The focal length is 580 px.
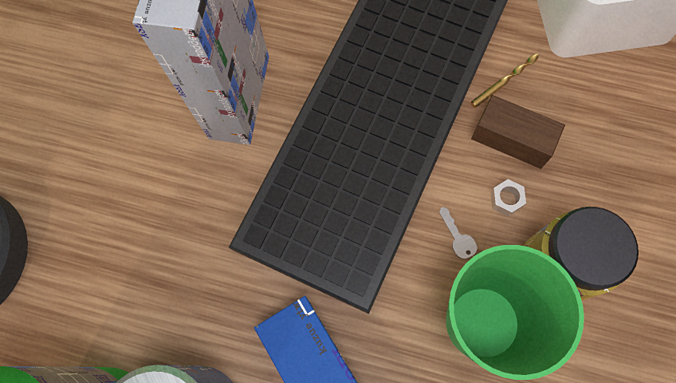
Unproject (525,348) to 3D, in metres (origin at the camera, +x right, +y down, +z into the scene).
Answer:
(0.140, 0.117, 0.431)

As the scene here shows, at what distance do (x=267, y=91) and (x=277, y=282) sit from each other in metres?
0.180

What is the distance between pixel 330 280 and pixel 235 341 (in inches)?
3.70

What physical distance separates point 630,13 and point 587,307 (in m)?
0.247

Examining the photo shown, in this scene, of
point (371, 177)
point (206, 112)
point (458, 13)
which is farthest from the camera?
point (458, 13)

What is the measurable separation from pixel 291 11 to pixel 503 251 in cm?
32.3

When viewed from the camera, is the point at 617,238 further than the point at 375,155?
No

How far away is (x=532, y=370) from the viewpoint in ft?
1.221

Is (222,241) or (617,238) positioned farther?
(222,241)

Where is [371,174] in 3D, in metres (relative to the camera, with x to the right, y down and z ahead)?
(0.029, -0.015, 0.501)

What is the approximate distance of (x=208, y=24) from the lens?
37.2cm

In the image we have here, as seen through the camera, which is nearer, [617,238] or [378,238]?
[617,238]

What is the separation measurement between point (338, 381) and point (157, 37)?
0.271 metres

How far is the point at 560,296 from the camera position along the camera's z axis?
39.4 cm

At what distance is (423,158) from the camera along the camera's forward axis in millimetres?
500

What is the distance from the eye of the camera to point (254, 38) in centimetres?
49.1

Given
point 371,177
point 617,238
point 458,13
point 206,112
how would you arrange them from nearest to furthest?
1. point 617,238
2. point 206,112
3. point 371,177
4. point 458,13

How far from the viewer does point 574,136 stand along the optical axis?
1.705 feet

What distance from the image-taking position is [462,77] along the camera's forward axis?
52.5 cm

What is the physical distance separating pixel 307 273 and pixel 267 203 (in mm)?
70

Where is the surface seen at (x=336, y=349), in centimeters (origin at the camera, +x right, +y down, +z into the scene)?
(-0.2, 11.9, 43.6)

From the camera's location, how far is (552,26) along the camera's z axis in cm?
53.3

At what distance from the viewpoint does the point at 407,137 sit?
0.507 m
